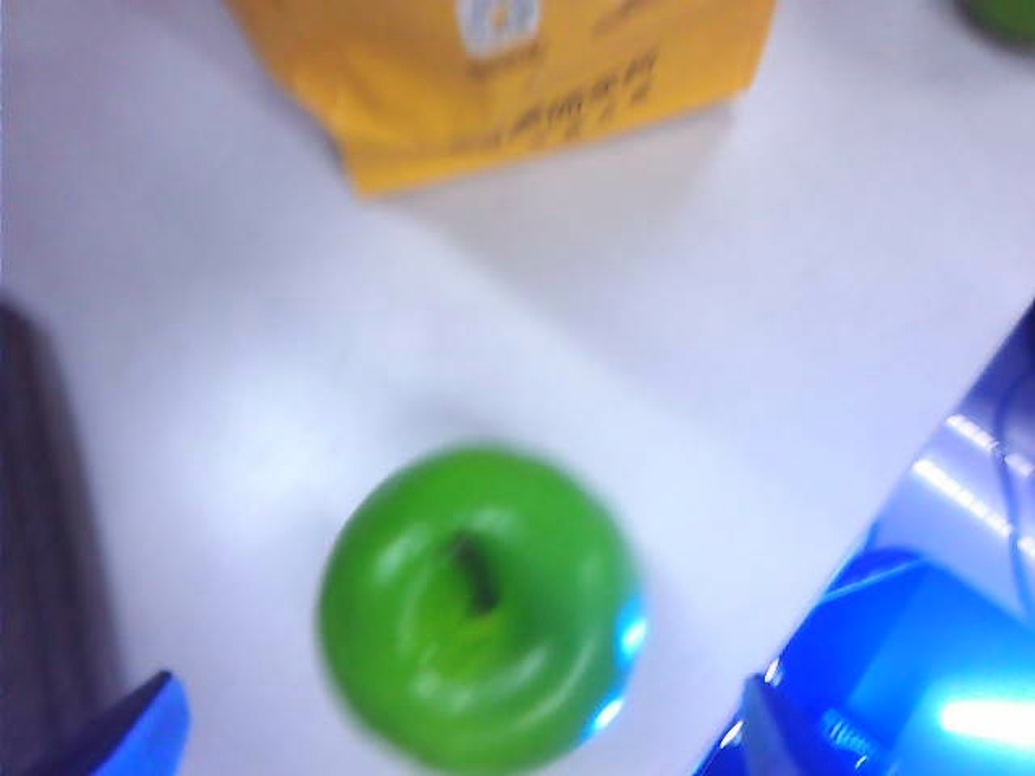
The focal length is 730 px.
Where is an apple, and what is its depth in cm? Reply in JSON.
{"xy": [482, 626], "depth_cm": 16.6}
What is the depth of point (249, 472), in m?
0.234
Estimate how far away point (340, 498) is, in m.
0.232
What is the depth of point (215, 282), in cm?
25.1
